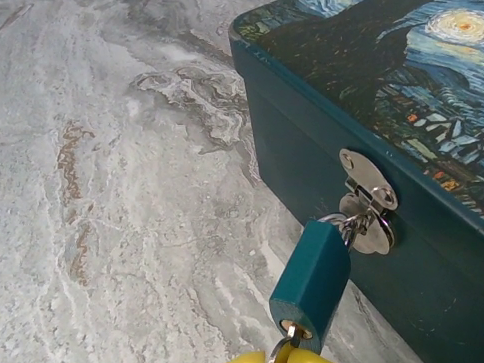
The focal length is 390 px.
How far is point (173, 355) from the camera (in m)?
0.145
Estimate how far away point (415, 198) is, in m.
0.092
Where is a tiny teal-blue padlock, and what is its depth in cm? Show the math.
Location: (309, 288)
Edges: (295, 324), (334, 225)
Apparent size = sqrt((334 - 295)^2 + (324 - 225)^2) = 106 px
Actual size ≈ 2.5 cm
Depth = focal length * actual size / apparent size = 390 * 2.5 / 106 = 9.2 cm
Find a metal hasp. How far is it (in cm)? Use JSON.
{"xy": [372, 196], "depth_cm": 10.7}
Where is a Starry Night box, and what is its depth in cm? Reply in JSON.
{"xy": [456, 86], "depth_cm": 10.6}
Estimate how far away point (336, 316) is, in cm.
14.9
